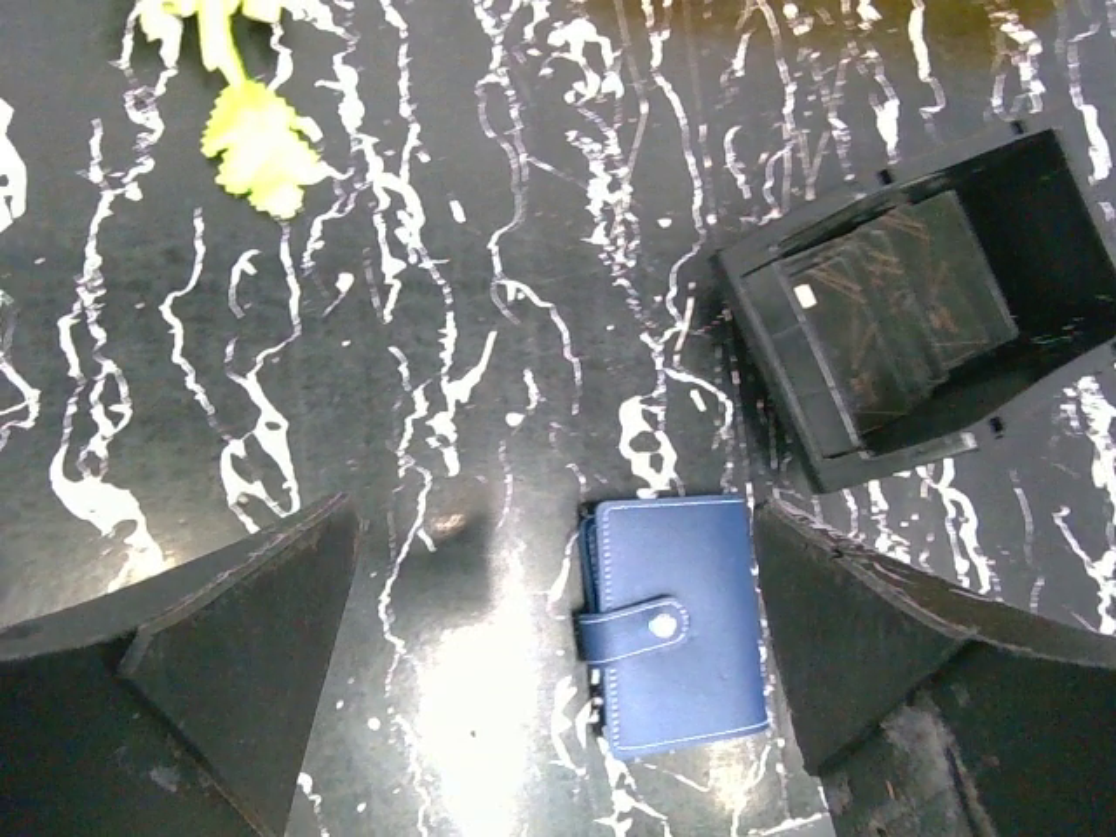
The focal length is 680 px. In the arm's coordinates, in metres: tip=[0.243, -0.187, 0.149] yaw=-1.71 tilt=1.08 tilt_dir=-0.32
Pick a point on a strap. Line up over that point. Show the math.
Strap: pixel (649, 626)
Where the gripper would land: (443, 529)
Error right in the image ≈ 0.083 m
Error up in the image ≈ -0.039 m
Image right, in the arm's axes = (cos(yaw), sin(yaw)) = (cos(-1.71), sin(-1.71)) = (-0.139, -0.990)
Image up, in the arm's axes = (-sin(yaw), cos(yaw)) = (0.990, -0.139)
Move = error right · image right + error up · image up = 0.083 · (-0.139, -0.990) + (-0.039) · (0.990, -0.139) = (-0.050, -0.077) m
Target = tip + move = (0.243, -0.187) + (-0.050, -0.077) = (0.193, -0.264) m
Distance to move = √((-0.050)² + (-0.077)²) = 0.092 m
Lined up before the move (within 0.02 m)? 0.092 ≥ 0.02, so no
